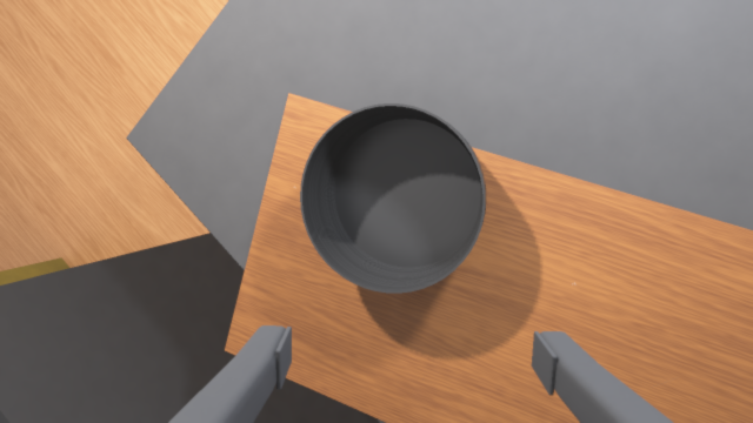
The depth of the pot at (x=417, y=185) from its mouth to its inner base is 74 millimetres.
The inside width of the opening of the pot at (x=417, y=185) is 172 millimetres.
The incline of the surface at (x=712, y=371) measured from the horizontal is 0 degrees.
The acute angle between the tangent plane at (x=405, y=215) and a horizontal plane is 0 degrees.
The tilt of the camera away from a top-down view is 17 degrees.
